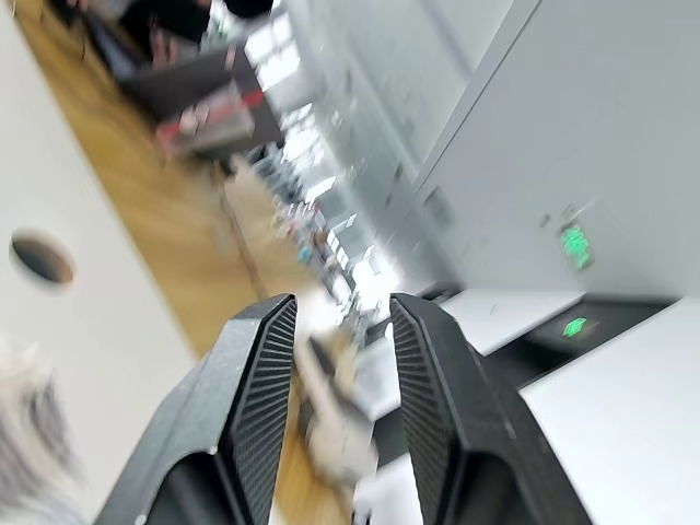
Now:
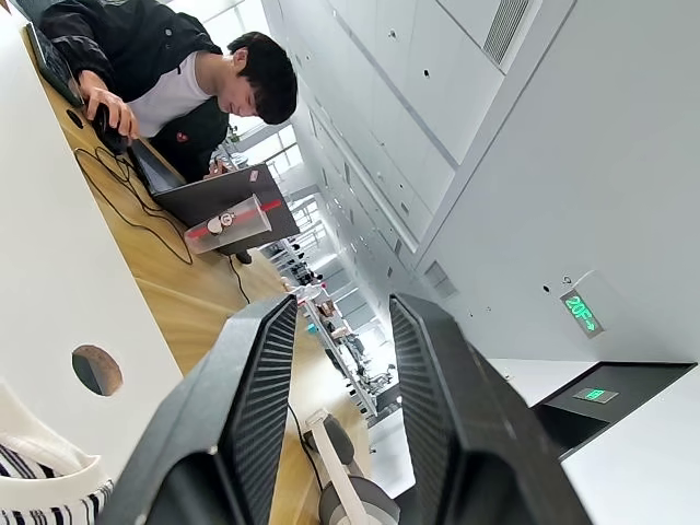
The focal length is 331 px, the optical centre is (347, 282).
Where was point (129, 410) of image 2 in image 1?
[85, 300]
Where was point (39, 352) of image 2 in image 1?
out of view
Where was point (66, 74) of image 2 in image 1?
out of view
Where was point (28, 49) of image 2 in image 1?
out of view
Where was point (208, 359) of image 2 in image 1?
on the gripper
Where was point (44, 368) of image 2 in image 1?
out of view
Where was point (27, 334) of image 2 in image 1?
out of view
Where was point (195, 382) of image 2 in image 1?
on the gripper
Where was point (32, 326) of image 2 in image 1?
out of view
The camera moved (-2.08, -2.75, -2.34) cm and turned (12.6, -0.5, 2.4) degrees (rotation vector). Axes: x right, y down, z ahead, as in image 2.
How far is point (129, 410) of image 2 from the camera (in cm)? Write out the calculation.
Match in image 1: (85, 300)
Lens distortion: small
Corrected for the turn = (85, 300) rotated by (-12.6, 0.5, -2.4) degrees = (82, 386)
Parallax in x = 82 − 129 = -47 px
Pixels from centre = 82 − 347 = -265 px
Depth = (focal length × move right − pixels from centre × move ahead) ÷ parallax = (331 × (-2.08) − (-265) × (-2.34)) ÷ (-47) = (-688.48 − 620.1) ÷ (-47) = -1308.58 ÷ (-47) = 27.8 cm
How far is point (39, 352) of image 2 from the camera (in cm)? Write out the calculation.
Match in image 1: out of view, so can't triangulate
Depth by eye ≈ 23.2 cm
